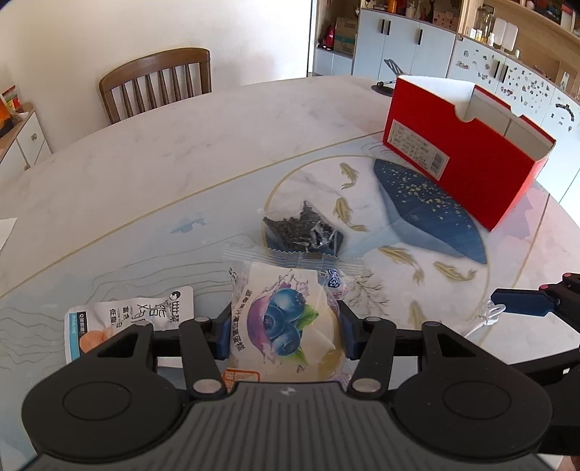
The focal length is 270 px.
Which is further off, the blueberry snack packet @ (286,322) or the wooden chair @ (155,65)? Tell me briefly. The wooden chair, by depth.
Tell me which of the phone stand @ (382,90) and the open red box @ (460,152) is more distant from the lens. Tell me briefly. That's the phone stand.
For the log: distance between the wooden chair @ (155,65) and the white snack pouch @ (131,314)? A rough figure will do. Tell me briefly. Somewhere around 99 cm.
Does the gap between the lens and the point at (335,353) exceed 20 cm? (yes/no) no
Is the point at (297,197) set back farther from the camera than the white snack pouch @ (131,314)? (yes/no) yes
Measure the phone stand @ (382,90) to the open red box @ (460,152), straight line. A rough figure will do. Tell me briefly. About 38 cm apart.
